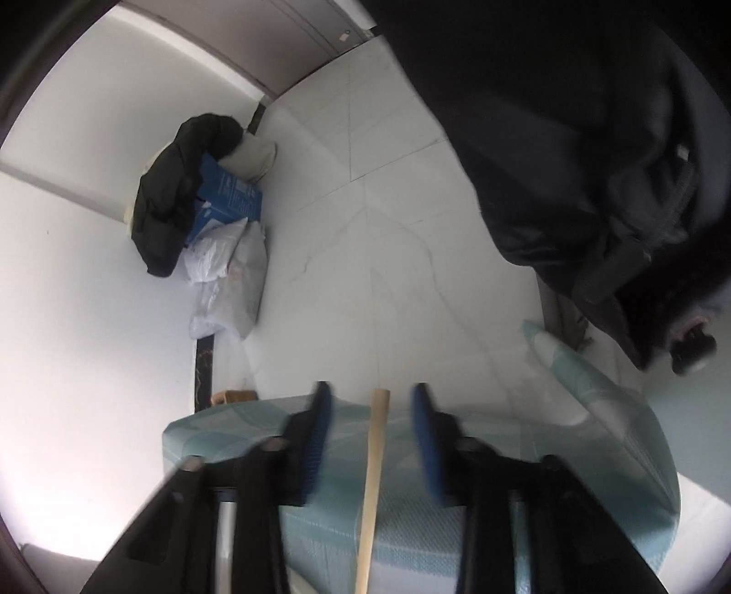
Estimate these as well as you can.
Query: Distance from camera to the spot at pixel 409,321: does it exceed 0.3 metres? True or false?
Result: true
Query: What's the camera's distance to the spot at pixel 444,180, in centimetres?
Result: 62.4 centimetres
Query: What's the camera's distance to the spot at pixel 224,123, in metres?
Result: 0.791 metres
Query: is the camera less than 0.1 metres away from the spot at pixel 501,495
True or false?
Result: true
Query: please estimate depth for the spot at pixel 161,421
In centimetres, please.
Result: 76.3 centimetres
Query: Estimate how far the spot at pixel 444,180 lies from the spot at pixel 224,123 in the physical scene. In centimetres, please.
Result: 88.0 centimetres
